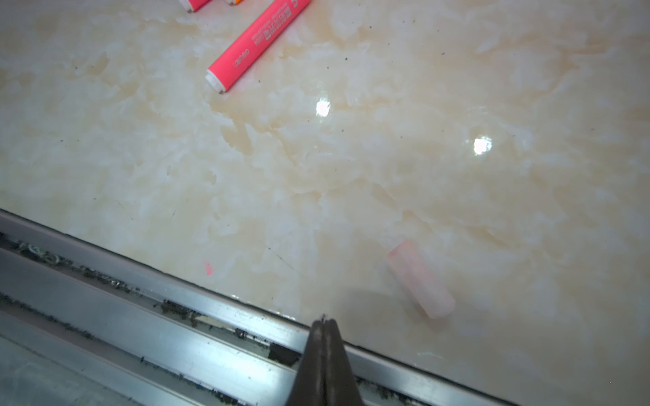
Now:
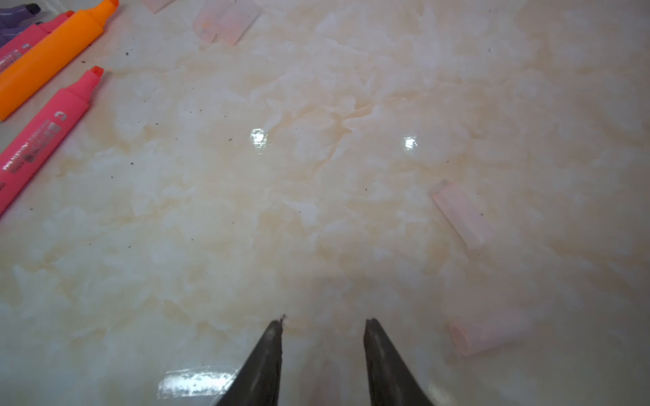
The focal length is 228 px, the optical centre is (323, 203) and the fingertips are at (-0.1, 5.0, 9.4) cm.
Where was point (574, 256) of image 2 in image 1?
out of view
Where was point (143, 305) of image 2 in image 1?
[353, 182]
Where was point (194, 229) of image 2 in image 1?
[404, 128]
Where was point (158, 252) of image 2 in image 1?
[368, 141]
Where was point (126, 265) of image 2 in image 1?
[339, 145]
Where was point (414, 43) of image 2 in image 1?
out of view
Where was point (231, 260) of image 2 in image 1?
[439, 164]
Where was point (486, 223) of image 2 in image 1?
out of view
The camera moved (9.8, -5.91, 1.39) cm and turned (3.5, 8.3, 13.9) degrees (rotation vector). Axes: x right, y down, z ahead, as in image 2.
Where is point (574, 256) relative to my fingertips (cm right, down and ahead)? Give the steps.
Match in image 1: out of view, so can't triangulate
Depth: about 13.5 cm
Right of the camera: about 14.9 cm
Down from the camera: about 2.9 cm
Offset = (right, down, depth) - fingertips = (14.9, 2.9, 13.5) - (-0.1, 5.0, 9.4) = (15.0, -2.1, 4.1) cm
Between the fingers? no
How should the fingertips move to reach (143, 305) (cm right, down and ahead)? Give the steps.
Match in image 1: (353, 182)
Lens distortion: small
Corrected for the turn = (353, 182) rotated by (-3.5, -8.3, -13.9) degrees = (316, 193)
Disparity in x = 316 - 143 = 173 px
Pixels from centre = 316 - 323 = -7 px
Depth = (focal length * move right - pixels from centre * move ahead) / disparity = (228 * 9.8 - (-7) * 1.39) / 173 = (2234.4 - (-9.73)) / 173 = 2244.13 / 173 = 13.0 cm
Right of the camera: about -10.3 cm
Down from the camera: about 5.4 cm
Offset = (right, down, depth) - fingertips = (-10.3, 5.4, 13.0) - (-0.1, 5.0, 9.4) = (-10.2, 0.4, 3.6) cm
Between the fingers? no
